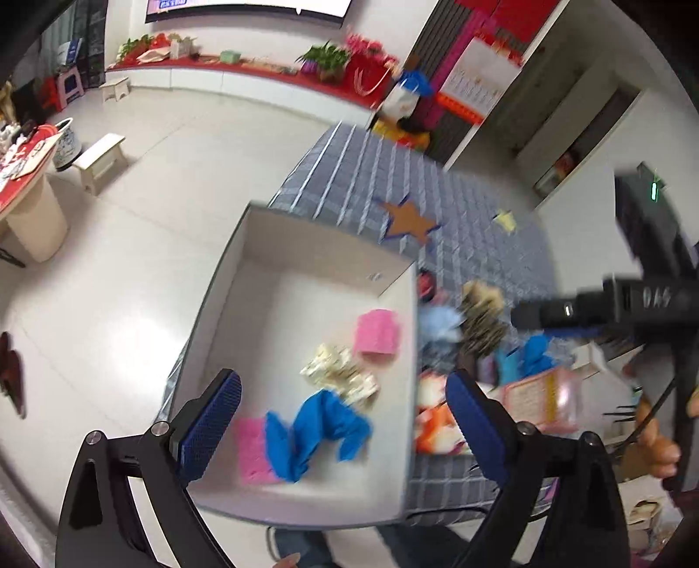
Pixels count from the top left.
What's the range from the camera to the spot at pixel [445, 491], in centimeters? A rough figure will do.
27

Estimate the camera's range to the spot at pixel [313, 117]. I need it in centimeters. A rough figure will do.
147

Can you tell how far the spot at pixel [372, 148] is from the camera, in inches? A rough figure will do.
22

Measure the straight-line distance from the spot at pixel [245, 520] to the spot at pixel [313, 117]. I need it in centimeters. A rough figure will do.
191

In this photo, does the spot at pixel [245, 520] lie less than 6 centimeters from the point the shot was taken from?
Nope.

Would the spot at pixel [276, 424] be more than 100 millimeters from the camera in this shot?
Yep.

